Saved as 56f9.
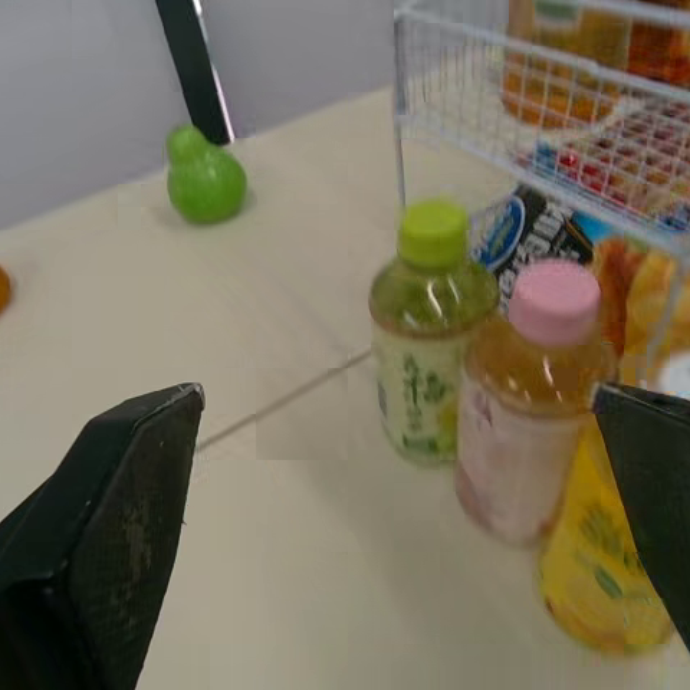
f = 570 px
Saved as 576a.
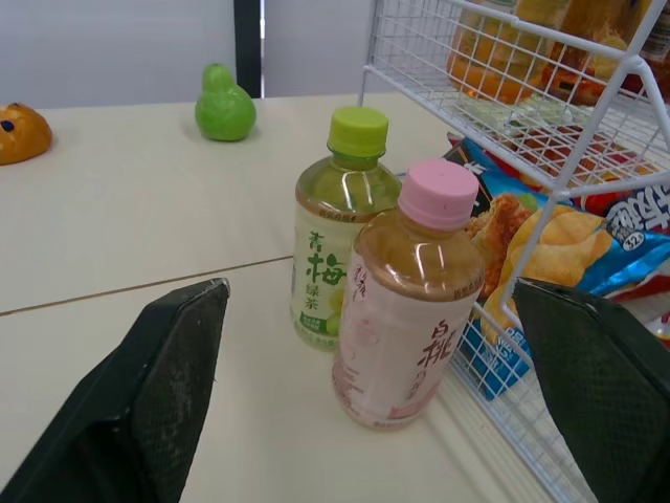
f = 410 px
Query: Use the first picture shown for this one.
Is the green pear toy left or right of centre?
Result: Left.
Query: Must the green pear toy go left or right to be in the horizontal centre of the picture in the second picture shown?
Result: Right.
